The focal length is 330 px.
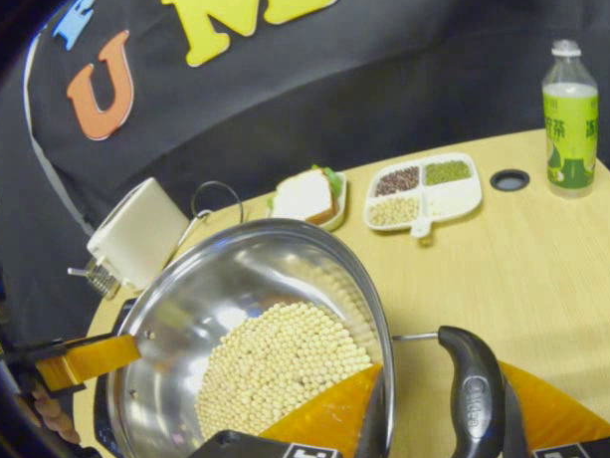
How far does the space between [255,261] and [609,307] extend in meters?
0.318

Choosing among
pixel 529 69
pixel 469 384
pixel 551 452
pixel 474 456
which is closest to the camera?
pixel 551 452

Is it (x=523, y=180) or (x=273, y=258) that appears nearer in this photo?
(x=273, y=258)

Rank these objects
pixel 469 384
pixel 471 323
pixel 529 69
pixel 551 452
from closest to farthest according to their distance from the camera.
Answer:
pixel 551 452, pixel 469 384, pixel 471 323, pixel 529 69

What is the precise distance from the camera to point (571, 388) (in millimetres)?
147

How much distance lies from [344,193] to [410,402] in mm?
358

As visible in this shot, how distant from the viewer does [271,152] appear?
28.70 inches

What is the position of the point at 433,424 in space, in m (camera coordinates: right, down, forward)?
(0.083, 0.174, 0.193)

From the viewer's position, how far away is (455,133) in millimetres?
610

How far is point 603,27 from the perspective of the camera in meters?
0.316

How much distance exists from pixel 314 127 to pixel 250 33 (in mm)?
297

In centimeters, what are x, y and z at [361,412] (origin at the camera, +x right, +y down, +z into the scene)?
(1.4, 7.3, 9.6)

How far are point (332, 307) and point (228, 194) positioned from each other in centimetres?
64.4

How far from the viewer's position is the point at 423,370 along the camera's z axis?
0.772ft

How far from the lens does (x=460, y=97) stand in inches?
21.80

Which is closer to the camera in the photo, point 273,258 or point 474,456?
point 474,456

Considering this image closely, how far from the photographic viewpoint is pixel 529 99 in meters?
0.506

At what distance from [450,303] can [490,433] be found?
0.216m

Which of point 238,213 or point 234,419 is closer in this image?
point 234,419

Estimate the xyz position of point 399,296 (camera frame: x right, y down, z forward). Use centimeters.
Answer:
(9.5, 7.9, 31.4)

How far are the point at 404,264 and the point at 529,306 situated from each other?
15.1 cm

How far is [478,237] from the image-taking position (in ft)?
1.041

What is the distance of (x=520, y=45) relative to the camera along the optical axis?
0.438 metres
